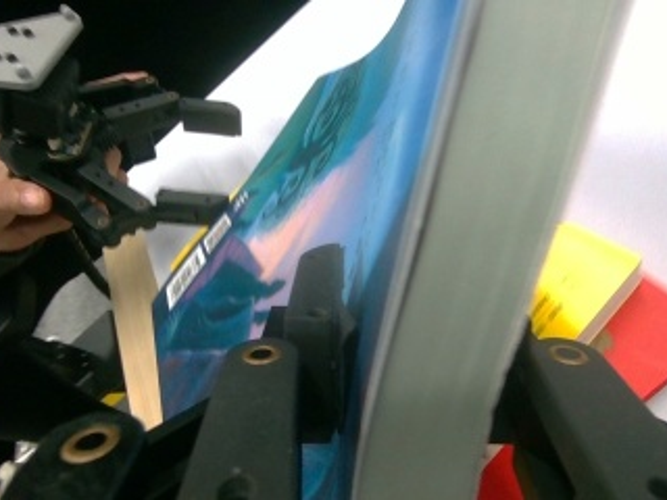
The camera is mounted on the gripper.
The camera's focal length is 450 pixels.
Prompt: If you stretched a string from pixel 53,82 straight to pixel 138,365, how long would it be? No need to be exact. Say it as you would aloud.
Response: Twenty centimetres.

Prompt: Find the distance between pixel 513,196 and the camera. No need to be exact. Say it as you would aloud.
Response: Six centimetres.

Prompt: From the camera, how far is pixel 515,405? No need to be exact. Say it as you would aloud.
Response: Seven centimetres.

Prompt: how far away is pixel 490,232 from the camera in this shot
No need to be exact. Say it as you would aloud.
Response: Six centimetres.

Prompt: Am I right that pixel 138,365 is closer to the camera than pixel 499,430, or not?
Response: No.

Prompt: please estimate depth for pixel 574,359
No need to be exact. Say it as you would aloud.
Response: Seven centimetres.

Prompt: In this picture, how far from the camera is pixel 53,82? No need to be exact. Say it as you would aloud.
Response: Twenty-five centimetres.

